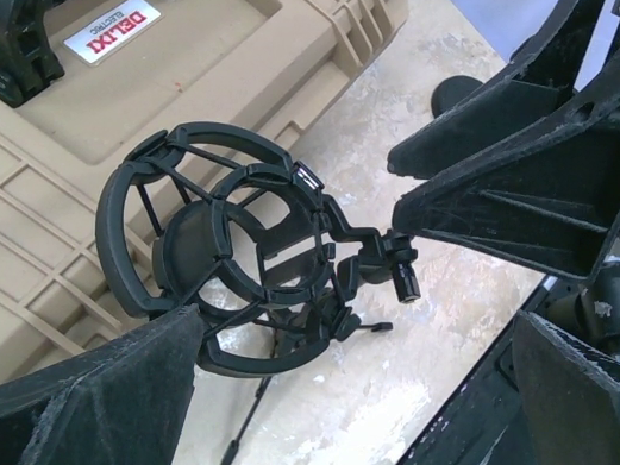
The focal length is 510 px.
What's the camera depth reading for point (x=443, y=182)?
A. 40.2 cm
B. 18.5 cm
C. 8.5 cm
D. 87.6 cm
B
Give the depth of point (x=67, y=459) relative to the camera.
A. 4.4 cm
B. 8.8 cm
B
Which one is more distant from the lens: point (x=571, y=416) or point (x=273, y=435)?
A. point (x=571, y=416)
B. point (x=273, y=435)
B
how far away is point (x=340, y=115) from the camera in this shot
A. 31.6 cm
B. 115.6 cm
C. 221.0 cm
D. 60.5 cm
D
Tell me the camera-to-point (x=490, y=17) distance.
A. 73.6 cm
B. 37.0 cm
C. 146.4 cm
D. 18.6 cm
A
